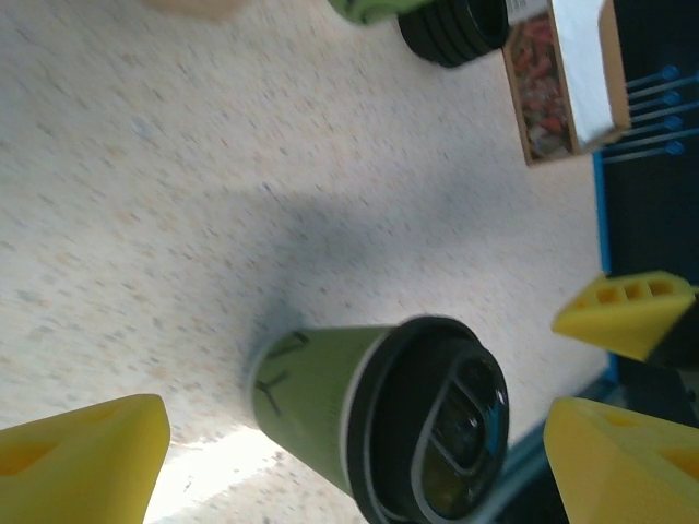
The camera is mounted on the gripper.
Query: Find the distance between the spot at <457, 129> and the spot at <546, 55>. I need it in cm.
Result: about 13.9 centimetres
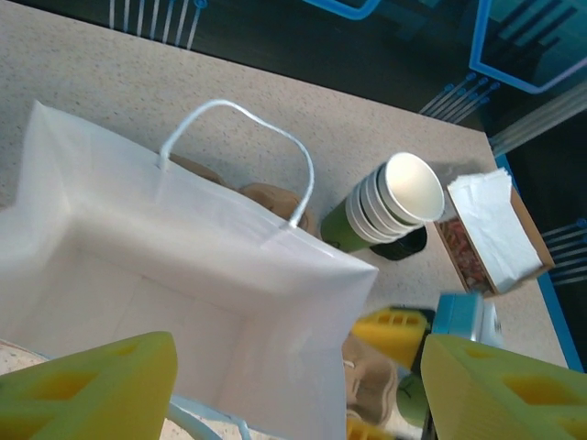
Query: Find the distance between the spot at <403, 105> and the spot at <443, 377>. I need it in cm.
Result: about 76.1 centimetres
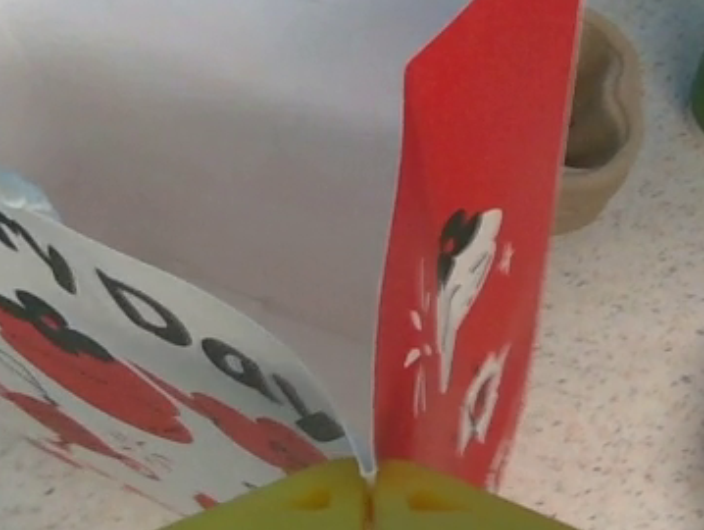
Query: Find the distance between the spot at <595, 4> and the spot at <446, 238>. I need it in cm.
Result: about 39.7 centimetres
